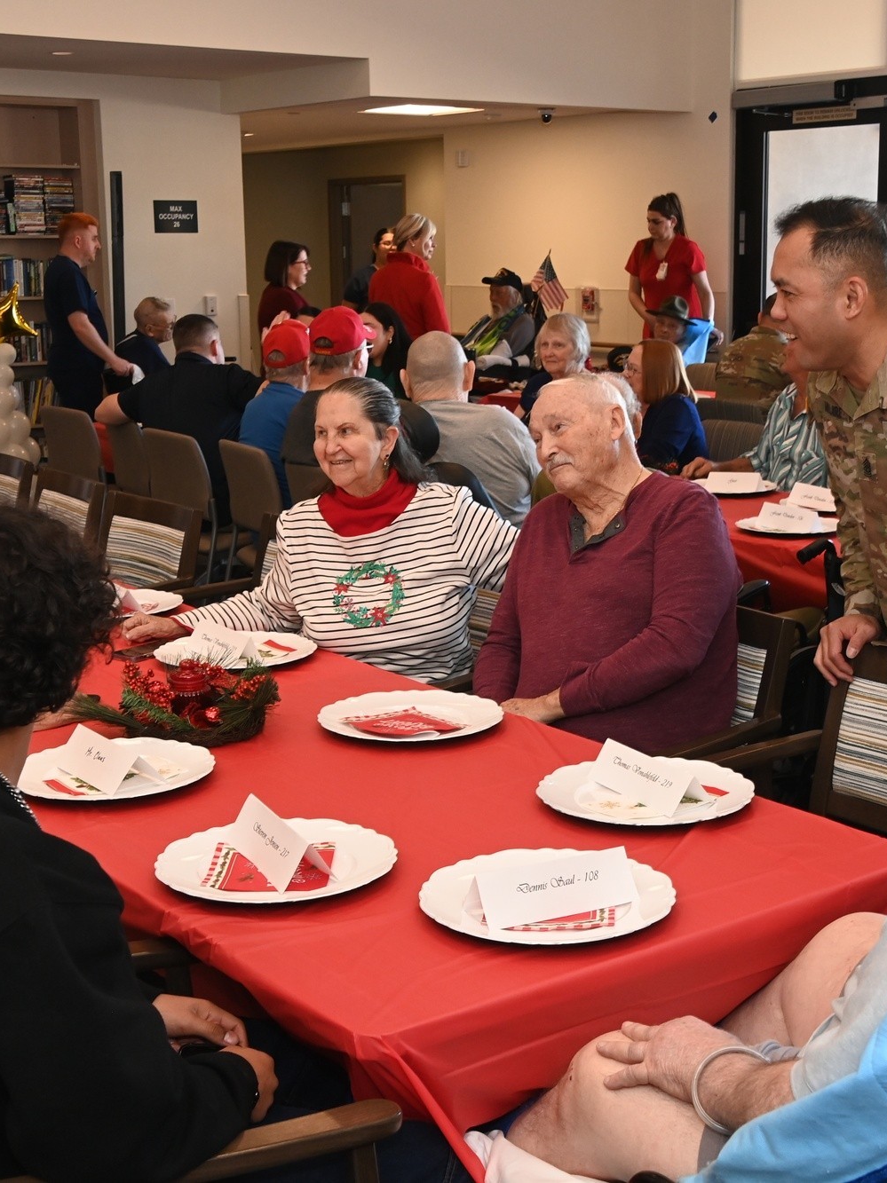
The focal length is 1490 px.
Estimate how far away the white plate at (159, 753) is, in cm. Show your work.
Opposite edges: (19, 780), (214, 759)
Actual size ≈ 32.3 cm
Apparent size = √((214 − 19)² + (780 − 759)²) = 196 px
Distance = focal length × actual size ÷ apparent size = 1490 × 32.3 ÷ 196 = 245.5 cm
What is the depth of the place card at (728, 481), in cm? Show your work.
Opposite edges: (695, 482), (771, 484)
Actual size ≈ 26.5 cm
Apparent size = √((771 − 695)² + (484 − 482)²) = 76 px
Distance = focal length × actual size ÷ apparent size = 1490 × 26.5 ÷ 76 = 519.5 cm
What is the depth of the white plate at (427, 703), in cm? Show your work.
Opposite edges: (318, 715), (504, 715)
Actual size ≈ 34.6 cm
Apparent size = 504 − 318 = 186 px
Distance = focal length × actual size ÷ apparent size = 1490 × 34.6 ÷ 186 = 277.2 cm
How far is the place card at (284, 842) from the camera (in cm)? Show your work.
Opposite edges: (248, 795), (331, 872)
Actual size ≈ 15.3 cm
Apparent size = √((331 − 248)² + (872 − 795)²) = 113 px
Distance = focal length × actual size ÷ apparent size = 1490 × 15.3 ÷ 113 = 201.7 cm
